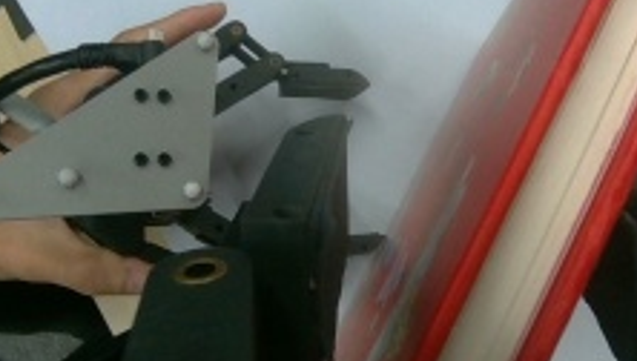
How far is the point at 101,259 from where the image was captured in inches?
10.08

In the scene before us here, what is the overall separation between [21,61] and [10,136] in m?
0.20

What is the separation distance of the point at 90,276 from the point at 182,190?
0.07 metres

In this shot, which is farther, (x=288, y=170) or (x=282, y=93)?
(x=282, y=93)

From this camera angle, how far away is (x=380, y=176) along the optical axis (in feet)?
1.03

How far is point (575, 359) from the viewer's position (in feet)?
0.88

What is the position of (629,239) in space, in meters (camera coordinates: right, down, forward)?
(0.039, 0.007, 0.074)

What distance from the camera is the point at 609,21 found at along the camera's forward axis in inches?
2.61

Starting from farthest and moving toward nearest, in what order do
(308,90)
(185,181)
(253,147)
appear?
(253,147), (308,90), (185,181)

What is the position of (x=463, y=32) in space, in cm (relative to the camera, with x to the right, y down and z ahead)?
(7.5, -7.6, 30.9)

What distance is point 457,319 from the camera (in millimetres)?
68

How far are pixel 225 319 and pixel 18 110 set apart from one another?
215mm

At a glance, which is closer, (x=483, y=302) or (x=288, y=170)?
(x=483, y=302)

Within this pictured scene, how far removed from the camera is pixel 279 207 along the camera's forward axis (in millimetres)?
78

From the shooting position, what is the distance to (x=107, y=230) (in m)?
0.24

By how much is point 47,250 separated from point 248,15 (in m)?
0.17

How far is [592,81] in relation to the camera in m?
0.07

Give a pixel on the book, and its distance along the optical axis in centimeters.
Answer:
(566, 150), 6.6 centimeters
